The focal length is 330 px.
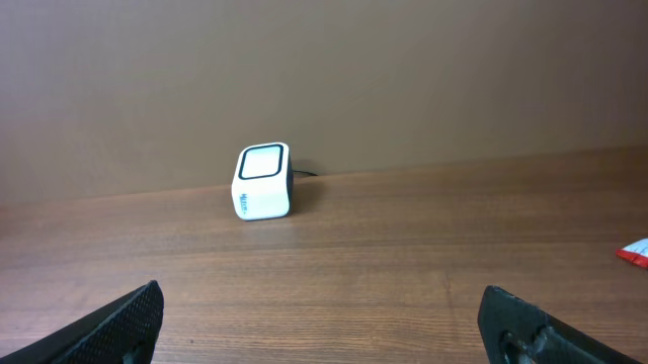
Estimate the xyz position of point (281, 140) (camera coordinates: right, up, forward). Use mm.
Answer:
(-74, 77, 622)

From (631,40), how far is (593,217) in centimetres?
29.6

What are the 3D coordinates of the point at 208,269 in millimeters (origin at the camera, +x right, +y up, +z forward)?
(-147, -116, 428)

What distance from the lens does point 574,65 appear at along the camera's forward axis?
50.5cm

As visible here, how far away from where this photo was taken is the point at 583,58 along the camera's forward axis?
500 mm

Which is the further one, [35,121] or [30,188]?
[30,188]

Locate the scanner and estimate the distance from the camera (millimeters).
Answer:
(262, 181), 508 millimeters

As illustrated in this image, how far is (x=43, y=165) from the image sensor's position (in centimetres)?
71.6

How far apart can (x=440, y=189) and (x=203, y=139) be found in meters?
0.45

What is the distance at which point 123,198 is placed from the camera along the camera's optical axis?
2.290ft

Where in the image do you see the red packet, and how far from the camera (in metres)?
(635,252), 0.323 metres

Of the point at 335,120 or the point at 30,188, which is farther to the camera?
the point at 30,188

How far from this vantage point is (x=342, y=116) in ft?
1.93

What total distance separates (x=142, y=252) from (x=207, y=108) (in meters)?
0.28

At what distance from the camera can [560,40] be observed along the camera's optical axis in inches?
19.40

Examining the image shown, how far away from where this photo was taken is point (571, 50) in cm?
49.6

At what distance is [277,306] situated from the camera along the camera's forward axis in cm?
34.9

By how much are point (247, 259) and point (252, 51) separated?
347mm

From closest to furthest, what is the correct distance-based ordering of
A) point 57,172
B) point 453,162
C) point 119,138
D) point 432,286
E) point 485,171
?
point 432,286, point 485,171, point 453,162, point 119,138, point 57,172
